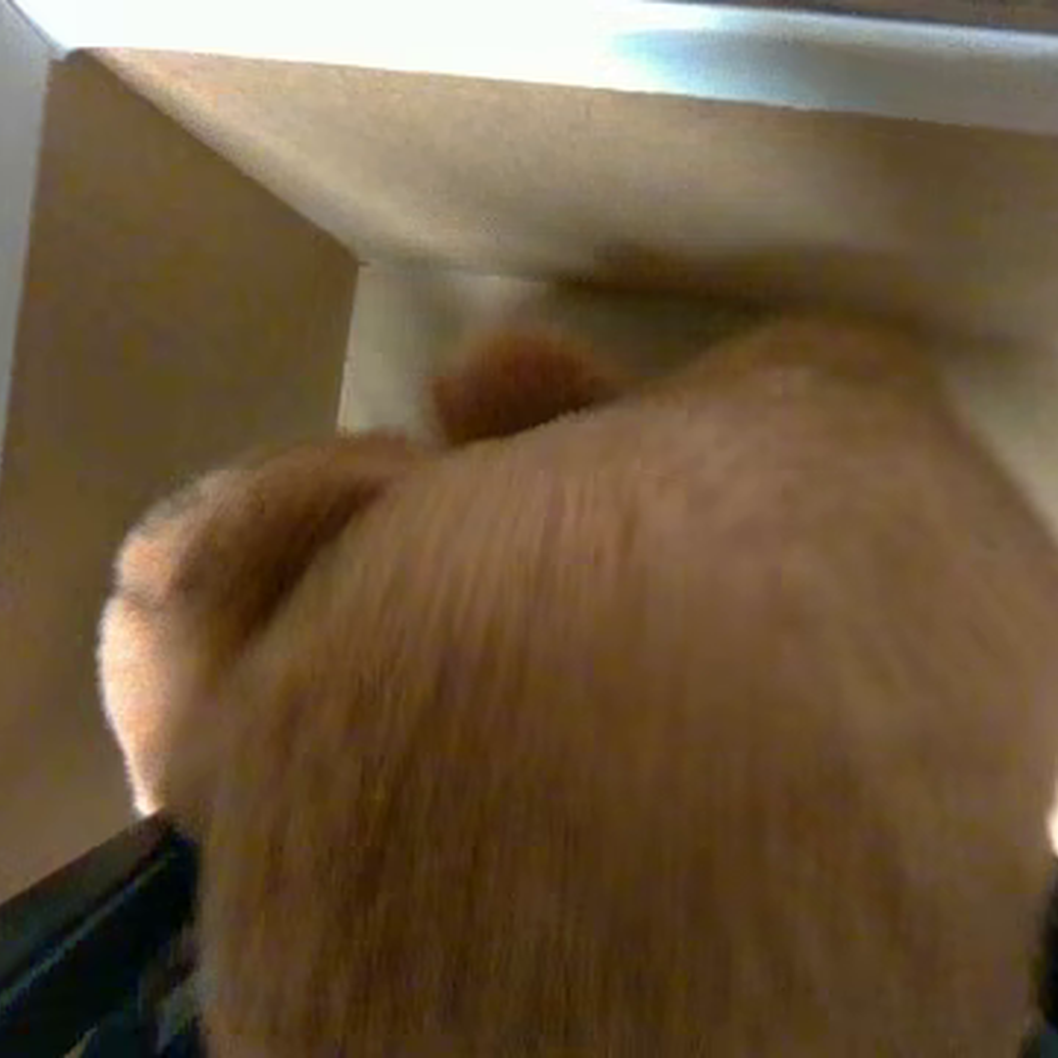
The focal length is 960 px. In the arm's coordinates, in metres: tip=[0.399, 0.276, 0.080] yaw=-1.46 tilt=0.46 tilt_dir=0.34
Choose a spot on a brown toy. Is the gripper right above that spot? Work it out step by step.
Brown toy: pixel (589, 689)
Going straight down, the gripper lands at: (582, 875)
Offset right in the picture ≈ 0.005 m
Offset up in the picture ≈ 0.023 m
Picture right, in the arm's axes = (cos(yaw), sin(yaw)) = (cos(-1.46), sin(-1.46)) = (0.111, -0.994)
Picture up, in the arm's axes = (-sin(yaw), cos(yaw)) = (0.994, 0.111)
Move = offset right * picture right + offset up * picture up = 0.005 * (0.111, -0.994) + 0.023 * (0.994, 0.111) = (0.023, -0.002) m
Target = tip + move = (0.399, 0.276) + (0.023, -0.002) = (0.422, 0.274) m
Distance to move = sqrt(0.023^2 + (-0.002)^2) = 0.023 m
Lined up (within 0.02 m)? 0.023 >= 0.02, so no
